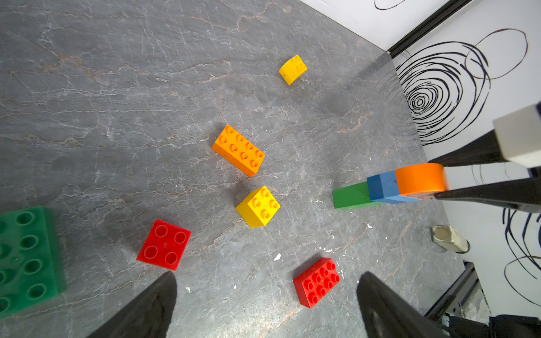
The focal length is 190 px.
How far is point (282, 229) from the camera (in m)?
0.266
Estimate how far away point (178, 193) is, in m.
0.209
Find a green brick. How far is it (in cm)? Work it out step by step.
Location: (352, 197)
Endpoints: (356, 184), (359, 207)
Size in the image = sqrt((359 - 356)**2 + (207 - 184)**2) = 23 px
Real size ~ 3.4 cm
Depth = focal length * real size / size in the image = 190 * 3.4 / 23 = 28.1 cm
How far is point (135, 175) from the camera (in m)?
0.193
